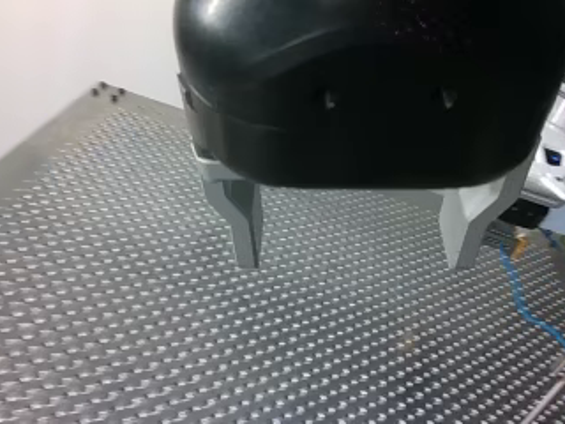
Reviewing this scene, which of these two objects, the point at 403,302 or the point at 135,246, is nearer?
the point at 135,246

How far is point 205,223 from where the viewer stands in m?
0.678

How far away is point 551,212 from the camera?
3.060 ft

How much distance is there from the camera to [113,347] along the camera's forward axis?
499 mm

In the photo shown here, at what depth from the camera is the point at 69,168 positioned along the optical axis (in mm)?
697

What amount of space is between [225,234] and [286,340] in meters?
0.174

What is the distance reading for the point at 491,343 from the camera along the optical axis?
63.1 centimetres

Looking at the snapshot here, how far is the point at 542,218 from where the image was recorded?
56.8 cm

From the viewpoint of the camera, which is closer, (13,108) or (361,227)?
(361,227)

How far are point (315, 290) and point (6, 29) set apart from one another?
111.1 cm

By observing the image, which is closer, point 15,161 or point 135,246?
point 135,246

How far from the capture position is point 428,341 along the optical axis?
606 mm

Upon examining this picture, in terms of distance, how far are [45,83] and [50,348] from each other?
42.53 inches

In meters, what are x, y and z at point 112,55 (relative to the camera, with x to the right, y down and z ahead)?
(-0.400, -0.368, 1.310)

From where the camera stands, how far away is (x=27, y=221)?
23.73 inches

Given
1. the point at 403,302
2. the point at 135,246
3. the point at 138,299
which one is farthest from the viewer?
the point at 403,302

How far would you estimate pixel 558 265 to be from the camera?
2.669 ft

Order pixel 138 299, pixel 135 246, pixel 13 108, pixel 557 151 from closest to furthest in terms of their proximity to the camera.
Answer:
pixel 557 151 < pixel 138 299 < pixel 135 246 < pixel 13 108

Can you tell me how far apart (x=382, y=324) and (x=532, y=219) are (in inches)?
7.99

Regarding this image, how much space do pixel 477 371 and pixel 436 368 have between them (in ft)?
0.167

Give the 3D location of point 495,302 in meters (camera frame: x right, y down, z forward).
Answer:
(0.283, 0.121, 0.698)

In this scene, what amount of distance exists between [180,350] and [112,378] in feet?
0.220

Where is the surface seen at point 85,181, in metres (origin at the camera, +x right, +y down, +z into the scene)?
(-0.243, -0.038, 0.685)
